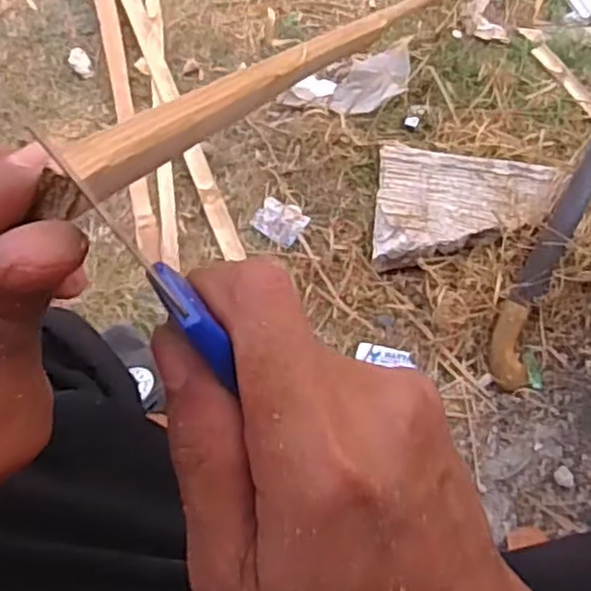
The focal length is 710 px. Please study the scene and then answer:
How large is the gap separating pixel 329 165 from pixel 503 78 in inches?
9.67

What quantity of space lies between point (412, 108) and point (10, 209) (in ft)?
2.572

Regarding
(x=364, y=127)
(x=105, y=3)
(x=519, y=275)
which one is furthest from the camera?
(x=105, y=3)

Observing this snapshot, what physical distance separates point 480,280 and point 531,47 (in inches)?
13.33

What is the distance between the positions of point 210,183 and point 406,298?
285mm

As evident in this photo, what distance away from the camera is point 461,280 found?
0.794m

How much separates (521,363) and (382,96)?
362 mm

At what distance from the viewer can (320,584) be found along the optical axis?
0.513 ft

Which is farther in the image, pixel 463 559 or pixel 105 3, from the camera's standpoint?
pixel 105 3

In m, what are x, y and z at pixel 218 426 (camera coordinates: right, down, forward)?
(-0.017, 0.028, 0.164)

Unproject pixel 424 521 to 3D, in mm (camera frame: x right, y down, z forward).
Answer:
(30, 51, 165)

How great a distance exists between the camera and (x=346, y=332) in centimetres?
82.2

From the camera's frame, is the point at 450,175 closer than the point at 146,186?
Yes

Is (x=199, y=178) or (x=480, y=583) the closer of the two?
(x=480, y=583)

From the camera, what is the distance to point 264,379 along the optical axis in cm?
15.3

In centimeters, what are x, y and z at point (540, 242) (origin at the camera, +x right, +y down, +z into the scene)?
(27.4, -5.9, 77.0)

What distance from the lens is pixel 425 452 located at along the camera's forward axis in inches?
6.55

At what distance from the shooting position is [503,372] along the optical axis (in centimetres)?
77.4

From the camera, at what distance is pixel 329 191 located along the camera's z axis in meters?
0.872

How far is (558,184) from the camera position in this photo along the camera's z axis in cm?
76.3

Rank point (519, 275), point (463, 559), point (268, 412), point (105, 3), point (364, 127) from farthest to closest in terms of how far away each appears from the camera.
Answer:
point (105, 3) → point (364, 127) → point (519, 275) → point (463, 559) → point (268, 412)

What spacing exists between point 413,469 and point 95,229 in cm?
82.0

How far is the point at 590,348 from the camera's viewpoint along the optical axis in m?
0.781
